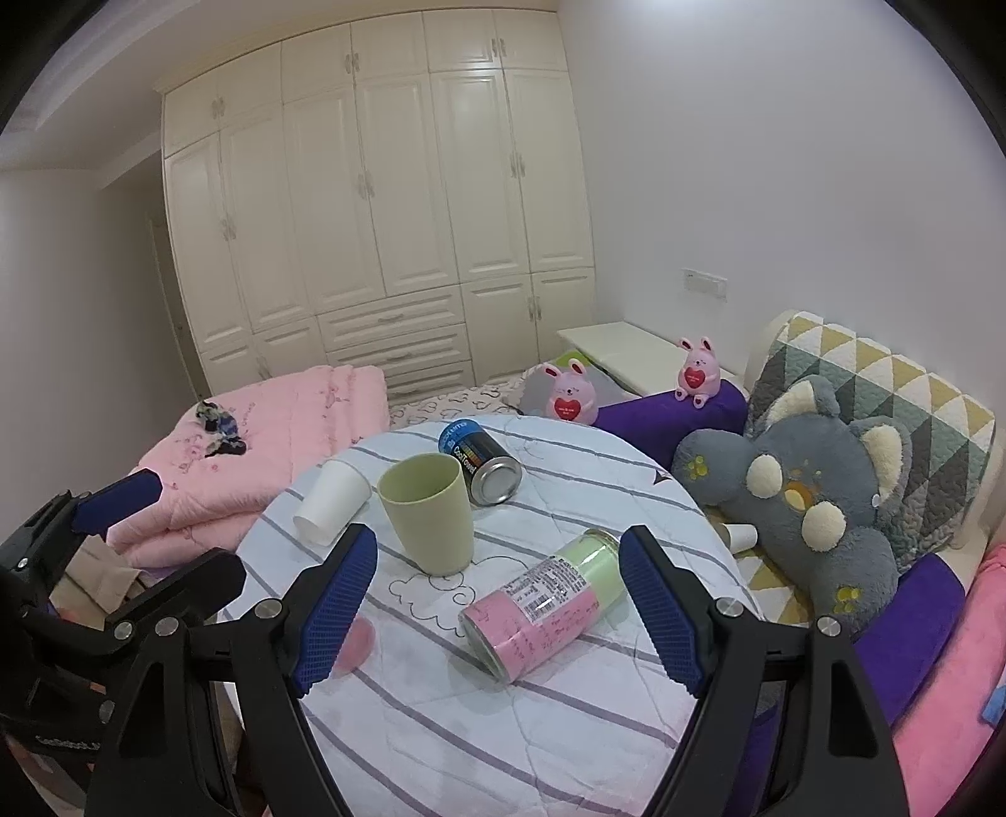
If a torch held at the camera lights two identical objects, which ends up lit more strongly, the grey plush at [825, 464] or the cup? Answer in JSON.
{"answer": "the cup"}
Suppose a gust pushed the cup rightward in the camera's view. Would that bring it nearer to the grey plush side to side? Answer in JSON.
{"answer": "yes"}
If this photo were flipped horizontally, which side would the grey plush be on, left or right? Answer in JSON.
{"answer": "left"}
